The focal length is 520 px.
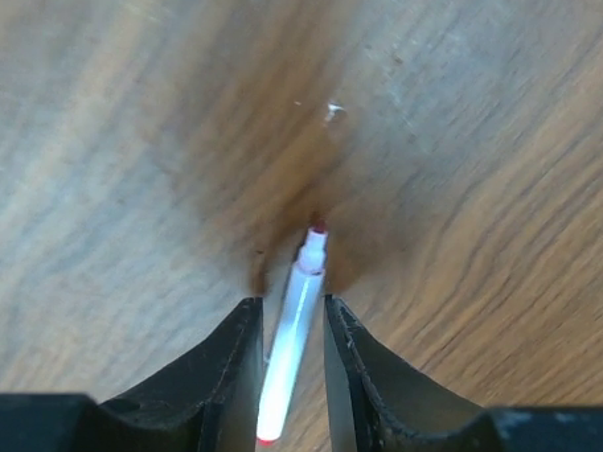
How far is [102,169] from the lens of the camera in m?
0.134

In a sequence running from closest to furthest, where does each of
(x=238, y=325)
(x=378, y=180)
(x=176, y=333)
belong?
(x=238, y=325)
(x=378, y=180)
(x=176, y=333)

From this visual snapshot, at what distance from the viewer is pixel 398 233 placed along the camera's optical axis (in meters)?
0.147

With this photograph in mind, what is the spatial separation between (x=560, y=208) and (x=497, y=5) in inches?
2.30

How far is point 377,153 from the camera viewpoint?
135mm

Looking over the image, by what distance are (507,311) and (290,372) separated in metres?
0.070

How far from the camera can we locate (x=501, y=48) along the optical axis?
124mm

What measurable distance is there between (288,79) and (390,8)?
2.8cm

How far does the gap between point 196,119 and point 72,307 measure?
0.232 feet

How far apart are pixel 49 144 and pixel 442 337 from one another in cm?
12.7

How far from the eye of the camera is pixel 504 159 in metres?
0.138

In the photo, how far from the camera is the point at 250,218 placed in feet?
0.467

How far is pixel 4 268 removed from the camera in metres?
0.147

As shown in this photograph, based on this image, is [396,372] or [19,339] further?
[19,339]

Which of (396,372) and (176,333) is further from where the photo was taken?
(176,333)

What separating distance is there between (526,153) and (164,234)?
0.099 m

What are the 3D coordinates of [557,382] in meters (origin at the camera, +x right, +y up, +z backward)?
(0.088, -0.054, -0.177)

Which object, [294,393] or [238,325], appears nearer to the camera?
[238,325]

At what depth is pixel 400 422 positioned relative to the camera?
66 millimetres

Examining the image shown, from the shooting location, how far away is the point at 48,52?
0.394 ft

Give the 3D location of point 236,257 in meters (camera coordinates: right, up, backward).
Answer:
(-0.019, -0.009, -0.148)

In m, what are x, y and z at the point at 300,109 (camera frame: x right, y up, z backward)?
(0.000, 0.029, -0.129)

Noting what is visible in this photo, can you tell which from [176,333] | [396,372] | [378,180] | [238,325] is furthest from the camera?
[176,333]
